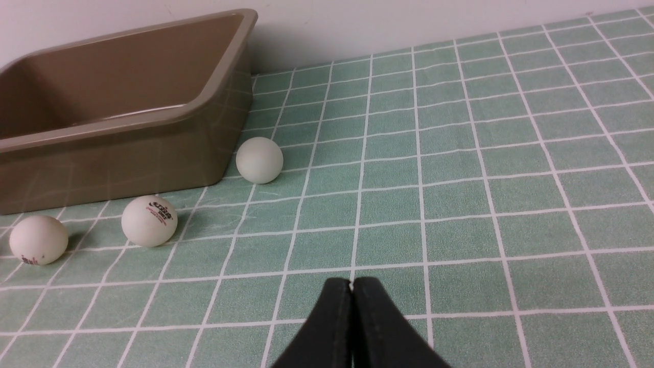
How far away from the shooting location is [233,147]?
44.7cm

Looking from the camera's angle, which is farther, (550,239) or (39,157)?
(39,157)

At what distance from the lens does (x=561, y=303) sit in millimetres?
252

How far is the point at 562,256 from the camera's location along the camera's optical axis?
27.5 cm

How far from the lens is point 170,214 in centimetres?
35.6

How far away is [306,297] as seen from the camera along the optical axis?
0.294m

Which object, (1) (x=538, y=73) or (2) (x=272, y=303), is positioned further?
(1) (x=538, y=73)

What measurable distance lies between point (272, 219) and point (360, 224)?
73mm

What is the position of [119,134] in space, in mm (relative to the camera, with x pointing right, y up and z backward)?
(-167, 45, -359)

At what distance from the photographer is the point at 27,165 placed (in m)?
0.390

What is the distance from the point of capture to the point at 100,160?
386 millimetres

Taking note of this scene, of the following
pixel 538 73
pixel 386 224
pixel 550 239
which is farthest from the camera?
pixel 538 73

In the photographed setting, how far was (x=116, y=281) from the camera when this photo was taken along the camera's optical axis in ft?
1.135

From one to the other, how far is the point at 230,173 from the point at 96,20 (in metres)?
0.308

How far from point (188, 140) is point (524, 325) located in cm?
27.3

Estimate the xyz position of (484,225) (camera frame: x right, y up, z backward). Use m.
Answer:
(0.098, -0.022, -0.307)

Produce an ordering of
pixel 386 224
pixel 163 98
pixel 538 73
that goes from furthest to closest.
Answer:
pixel 163 98 > pixel 538 73 > pixel 386 224

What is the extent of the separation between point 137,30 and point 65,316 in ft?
1.088

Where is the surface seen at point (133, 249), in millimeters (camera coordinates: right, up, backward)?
(-162, -46, -371)

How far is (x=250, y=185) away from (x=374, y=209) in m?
0.121

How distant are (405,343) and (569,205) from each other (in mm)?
263

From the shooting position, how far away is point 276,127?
476 mm

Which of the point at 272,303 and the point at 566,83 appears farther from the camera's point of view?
the point at 566,83
